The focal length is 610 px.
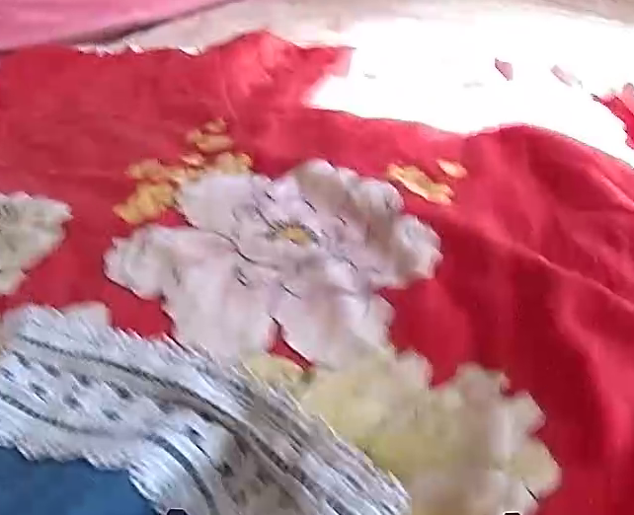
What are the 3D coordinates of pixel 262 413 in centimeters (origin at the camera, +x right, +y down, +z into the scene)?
(-1.9, 5.4, 20.6)

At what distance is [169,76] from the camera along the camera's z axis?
56.1cm

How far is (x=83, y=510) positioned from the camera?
176 mm

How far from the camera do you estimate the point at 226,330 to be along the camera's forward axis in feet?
0.89

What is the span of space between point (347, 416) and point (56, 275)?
17.8cm

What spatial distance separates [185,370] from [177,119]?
0.30 metres

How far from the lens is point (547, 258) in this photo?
299mm

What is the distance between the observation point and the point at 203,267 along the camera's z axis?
305 mm

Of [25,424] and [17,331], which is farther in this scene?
[17,331]

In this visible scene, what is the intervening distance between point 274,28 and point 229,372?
0.65 metres

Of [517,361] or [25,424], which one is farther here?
[517,361]

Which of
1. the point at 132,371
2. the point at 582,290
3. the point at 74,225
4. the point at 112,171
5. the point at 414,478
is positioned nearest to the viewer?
the point at 414,478

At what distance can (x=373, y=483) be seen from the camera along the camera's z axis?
0.573ft

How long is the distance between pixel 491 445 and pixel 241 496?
9.3 cm

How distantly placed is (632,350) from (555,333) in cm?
3.5

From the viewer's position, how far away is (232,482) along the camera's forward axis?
0.19 meters

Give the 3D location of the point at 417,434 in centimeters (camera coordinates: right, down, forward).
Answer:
(3.9, 6.8, 22.4)

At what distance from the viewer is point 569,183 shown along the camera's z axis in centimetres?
35.3

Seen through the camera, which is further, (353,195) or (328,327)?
(353,195)

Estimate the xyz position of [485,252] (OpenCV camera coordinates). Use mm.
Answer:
(83, -4, 294)

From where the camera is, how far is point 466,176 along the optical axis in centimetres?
37.3

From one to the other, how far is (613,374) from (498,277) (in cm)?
7.9

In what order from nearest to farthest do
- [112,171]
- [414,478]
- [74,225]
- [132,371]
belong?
[414,478] < [132,371] < [74,225] < [112,171]
